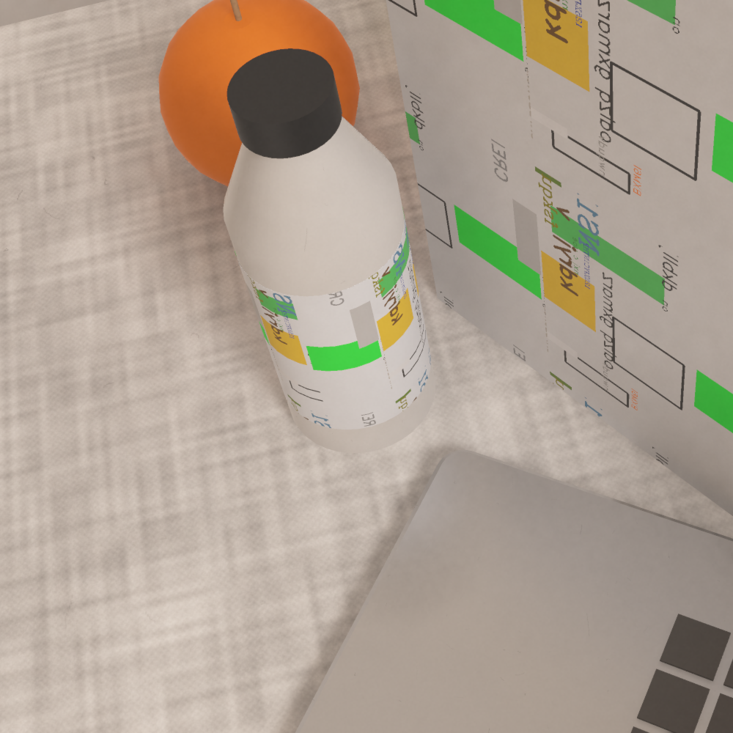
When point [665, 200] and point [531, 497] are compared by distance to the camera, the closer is point [665, 200].
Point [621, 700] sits 15 inches from the camera.
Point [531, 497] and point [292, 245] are 5 inches apart.
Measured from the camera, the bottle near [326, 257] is 15 inches away.
